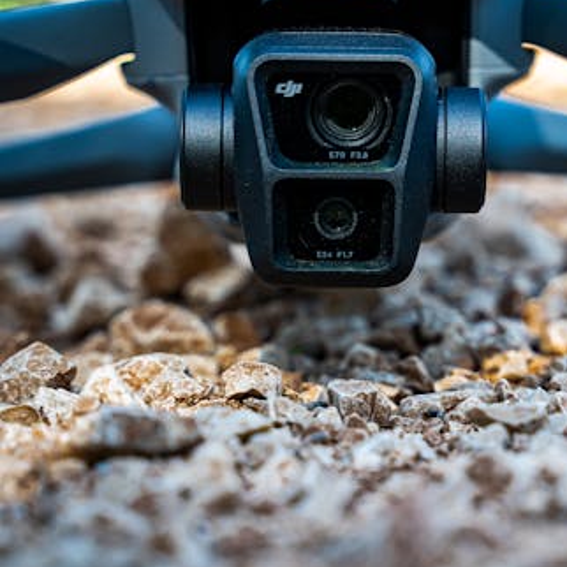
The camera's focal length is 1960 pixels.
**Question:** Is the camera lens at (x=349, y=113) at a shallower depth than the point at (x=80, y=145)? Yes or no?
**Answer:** yes

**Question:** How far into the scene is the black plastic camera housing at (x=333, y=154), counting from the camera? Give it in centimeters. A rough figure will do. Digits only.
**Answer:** 36

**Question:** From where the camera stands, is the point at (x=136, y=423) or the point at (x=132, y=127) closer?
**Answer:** point at (x=136, y=423)

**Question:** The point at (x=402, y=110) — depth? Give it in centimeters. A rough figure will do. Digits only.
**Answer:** 36

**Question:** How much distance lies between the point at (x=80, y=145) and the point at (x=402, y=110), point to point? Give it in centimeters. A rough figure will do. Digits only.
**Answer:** 17

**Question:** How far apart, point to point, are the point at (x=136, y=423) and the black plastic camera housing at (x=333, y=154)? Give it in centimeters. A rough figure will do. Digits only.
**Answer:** 6

